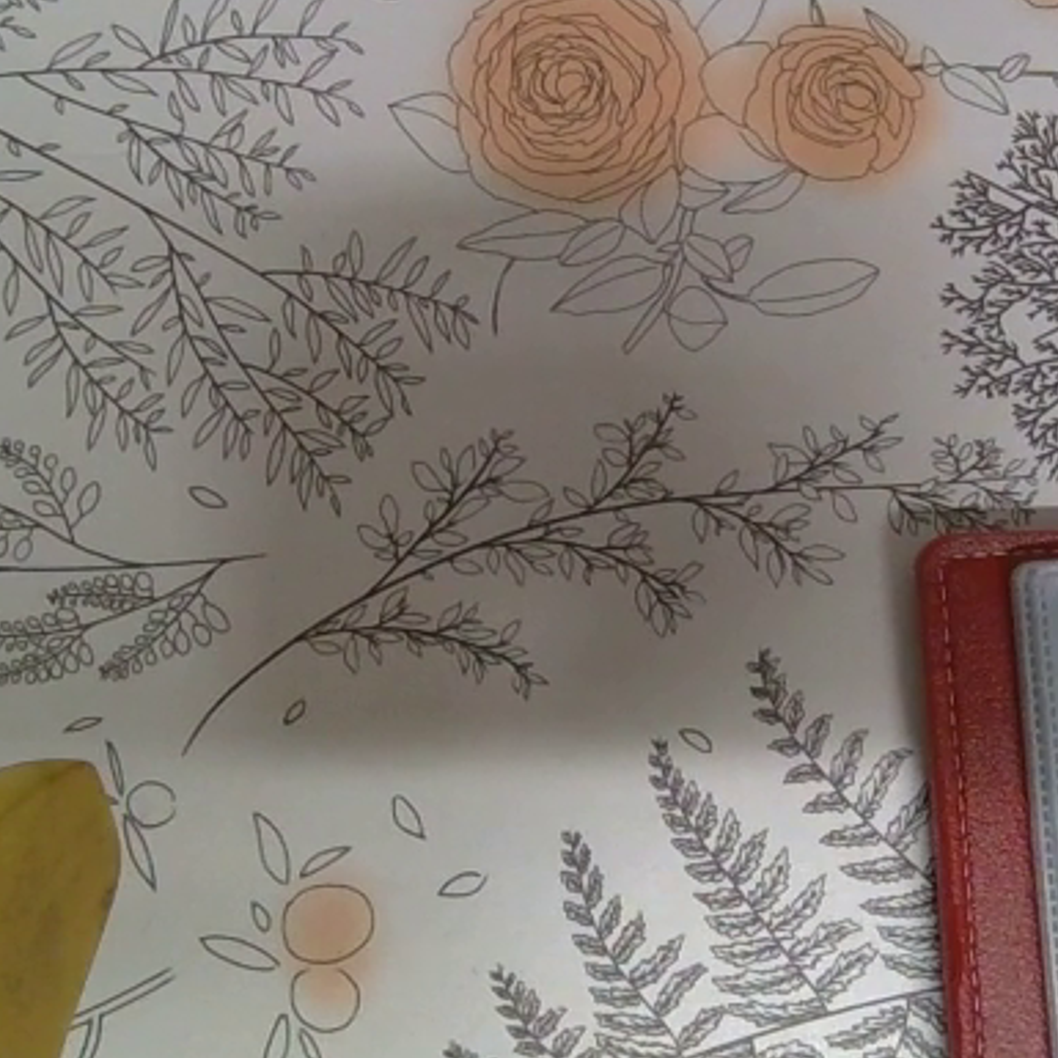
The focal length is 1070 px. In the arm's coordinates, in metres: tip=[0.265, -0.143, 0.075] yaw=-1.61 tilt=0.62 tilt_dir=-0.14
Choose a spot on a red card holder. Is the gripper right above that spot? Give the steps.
Red card holder: pixel (987, 883)
Going straight down, the gripper lands at: (609, 718)
Offset right in the picture ≈ 0.054 m
Offset up in the picture ≈ -0.024 m
Picture right, in the arm's axes = (cos(yaw), sin(yaw)) = (cos(-1.61), sin(-1.61)) = (-0.039, -0.999)
Picture up, in the arm's axes = (-sin(yaw), cos(yaw)) = (0.999, -0.039)
Move = offset right × picture right + offset up × picture up = 0.054 × (-0.039, -0.999) + (-0.024) × (0.999, -0.039) = (-0.026, -0.053) m
Goal = tip + move = (0.265, -0.143) + (-0.026, -0.053) = (0.239, -0.196) m
Length of the move = √((-0.026)² + (-0.053)²) = 0.059 m
Lined up (within 0.02 m)? 0.059 ≥ 0.02, so no
